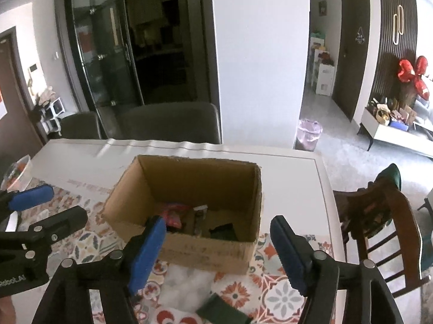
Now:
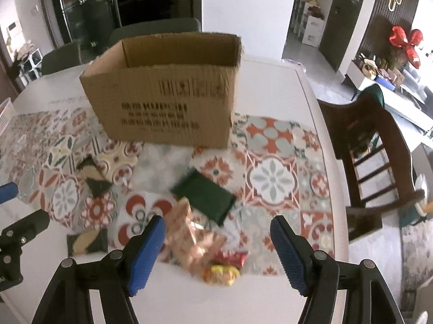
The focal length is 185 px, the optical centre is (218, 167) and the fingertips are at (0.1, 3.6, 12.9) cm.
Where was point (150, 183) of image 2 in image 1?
[177, 301]
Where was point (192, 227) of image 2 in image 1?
out of view
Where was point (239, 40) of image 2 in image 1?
[258, 170]
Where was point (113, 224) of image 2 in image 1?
out of view
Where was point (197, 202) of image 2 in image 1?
[218, 322]
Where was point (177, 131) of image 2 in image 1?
[200, 264]
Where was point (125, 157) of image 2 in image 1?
[153, 274]
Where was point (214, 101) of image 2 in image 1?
[234, 258]
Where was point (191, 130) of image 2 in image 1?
[213, 266]
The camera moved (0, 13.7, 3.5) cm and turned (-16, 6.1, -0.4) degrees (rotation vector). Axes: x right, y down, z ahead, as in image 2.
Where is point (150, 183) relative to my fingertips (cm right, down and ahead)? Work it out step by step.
Match in image 1: (177, 301)
Lens distortion: too large to triangulate
Estimated depth: about 27.5 cm
Right of the camera: about -10.5 cm
Down from the camera: about 2.4 cm
From the fingertips = (right, down, depth) - fingertips = (-10.5, 2.4, 27.5) - (0.1, 3.6, 12.9) = (-10.6, -1.2, 14.6) cm
Between the fingers? no
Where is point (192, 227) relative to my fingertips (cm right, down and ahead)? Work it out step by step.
Match in image 1: out of view, so can't triangulate
Estimated depth: about 21.2 cm
Right of the camera: about -3.1 cm
Down from the camera: about 7.2 cm
From the fingertips = (right, down, depth) - fingertips = (-3.1, 7.2, 21.2) - (0.1, 3.6, 12.9) = (-3.2, 3.6, 8.3) cm
Between the fingers? no
